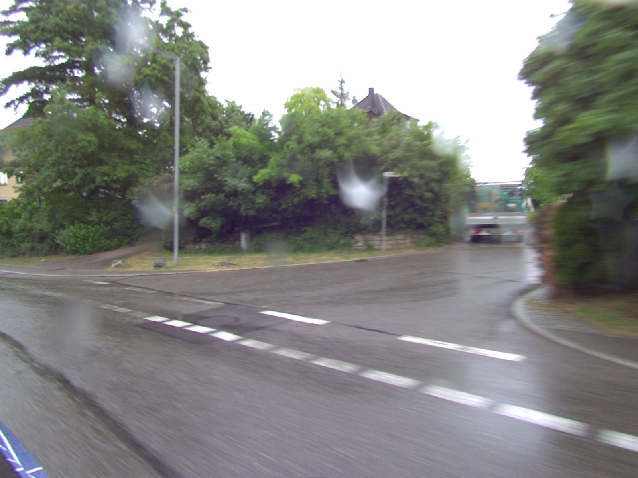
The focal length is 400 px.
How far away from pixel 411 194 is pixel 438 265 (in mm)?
3617

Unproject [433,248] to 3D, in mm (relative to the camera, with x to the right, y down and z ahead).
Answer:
(4428, 367, 15380)

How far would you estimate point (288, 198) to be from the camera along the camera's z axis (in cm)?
1705

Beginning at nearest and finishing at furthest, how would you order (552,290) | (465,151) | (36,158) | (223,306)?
(552,290) < (465,151) < (223,306) < (36,158)

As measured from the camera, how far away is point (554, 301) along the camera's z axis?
289 inches

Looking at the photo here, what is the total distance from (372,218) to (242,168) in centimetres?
639

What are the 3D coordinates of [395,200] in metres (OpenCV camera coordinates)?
(3.04, -1.46, 15.78)

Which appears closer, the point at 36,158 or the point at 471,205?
the point at 471,205

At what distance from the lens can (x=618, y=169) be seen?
183 inches

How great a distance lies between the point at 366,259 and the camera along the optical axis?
47.4 ft

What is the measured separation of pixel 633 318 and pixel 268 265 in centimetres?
1080

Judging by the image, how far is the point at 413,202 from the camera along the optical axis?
1560 cm

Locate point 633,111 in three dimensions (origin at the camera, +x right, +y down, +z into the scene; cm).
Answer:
(358, -141, 452)

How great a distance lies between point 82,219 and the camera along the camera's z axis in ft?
74.5

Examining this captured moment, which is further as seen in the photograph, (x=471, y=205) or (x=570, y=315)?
(x=471, y=205)

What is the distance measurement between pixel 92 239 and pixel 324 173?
14.2 metres

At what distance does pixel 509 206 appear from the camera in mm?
15438

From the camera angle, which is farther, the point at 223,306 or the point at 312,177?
the point at 223,306

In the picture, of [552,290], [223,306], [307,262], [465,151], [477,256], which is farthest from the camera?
[223,306]

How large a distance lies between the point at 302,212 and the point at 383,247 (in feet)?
13.1

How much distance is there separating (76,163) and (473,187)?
21776 mm

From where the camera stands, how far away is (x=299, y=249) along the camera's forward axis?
17440 millimetres

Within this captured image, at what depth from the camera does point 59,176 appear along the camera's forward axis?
2191 cm
